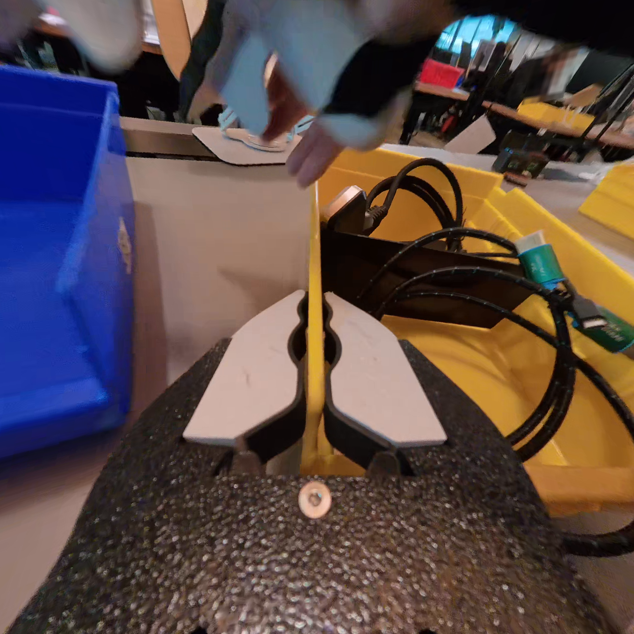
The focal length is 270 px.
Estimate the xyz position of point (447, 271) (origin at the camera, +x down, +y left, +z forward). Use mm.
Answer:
(-32, -93, 191)

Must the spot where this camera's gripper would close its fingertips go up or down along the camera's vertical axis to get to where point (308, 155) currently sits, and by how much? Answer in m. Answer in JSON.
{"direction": "up", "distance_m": 0.076}

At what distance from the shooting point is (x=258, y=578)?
4.0 centimetres

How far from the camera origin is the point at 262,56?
141 millimetres

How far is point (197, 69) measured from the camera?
0.157 m

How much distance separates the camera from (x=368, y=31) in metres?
0.087

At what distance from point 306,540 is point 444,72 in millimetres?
2563

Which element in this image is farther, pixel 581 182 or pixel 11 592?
pixel 581 182

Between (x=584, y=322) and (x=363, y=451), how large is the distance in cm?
17.5

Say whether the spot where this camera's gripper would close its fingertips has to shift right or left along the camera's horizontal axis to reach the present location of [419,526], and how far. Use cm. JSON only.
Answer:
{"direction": "right", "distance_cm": 1.8}

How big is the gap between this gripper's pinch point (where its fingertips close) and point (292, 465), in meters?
0.099

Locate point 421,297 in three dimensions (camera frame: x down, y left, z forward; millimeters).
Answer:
(-16, -84, 213)

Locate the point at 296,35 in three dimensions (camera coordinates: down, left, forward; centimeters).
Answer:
(-10.1, 0.7, 9.5)

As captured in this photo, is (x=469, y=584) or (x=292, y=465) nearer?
(x=469, y=584)

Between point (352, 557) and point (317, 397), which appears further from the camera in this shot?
point (317, 397)

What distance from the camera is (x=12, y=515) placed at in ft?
0.396

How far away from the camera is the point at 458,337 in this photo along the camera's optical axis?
0.242 m

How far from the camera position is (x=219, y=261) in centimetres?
26.4

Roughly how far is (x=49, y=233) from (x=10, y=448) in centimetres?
21.5

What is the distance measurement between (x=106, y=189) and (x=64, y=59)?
1.693 metres

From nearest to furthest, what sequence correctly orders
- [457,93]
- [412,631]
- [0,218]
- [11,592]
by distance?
[412,631] < [11,592] < [0,218] < [457,93]

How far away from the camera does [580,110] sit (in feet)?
8.591

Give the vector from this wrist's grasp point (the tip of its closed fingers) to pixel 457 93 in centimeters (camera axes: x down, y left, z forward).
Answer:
(-150.3, -95.2, 166.2)

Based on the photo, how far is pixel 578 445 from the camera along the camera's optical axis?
0.179 metres

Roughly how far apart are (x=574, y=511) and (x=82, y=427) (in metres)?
0.238

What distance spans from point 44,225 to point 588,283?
17.94 inches

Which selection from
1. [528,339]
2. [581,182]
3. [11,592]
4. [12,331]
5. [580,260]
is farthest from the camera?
[581,182]
